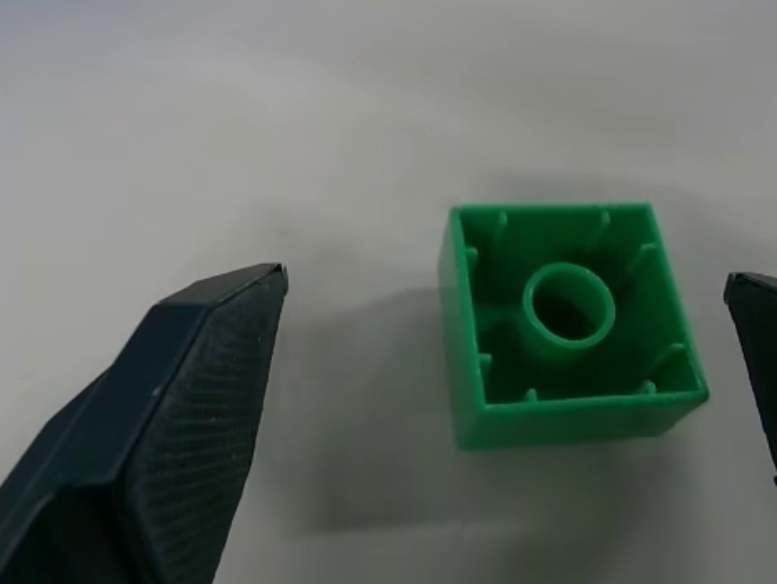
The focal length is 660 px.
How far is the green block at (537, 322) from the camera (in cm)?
10.3
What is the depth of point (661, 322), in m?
0.103
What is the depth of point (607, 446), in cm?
10.7
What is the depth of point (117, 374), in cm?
6.5
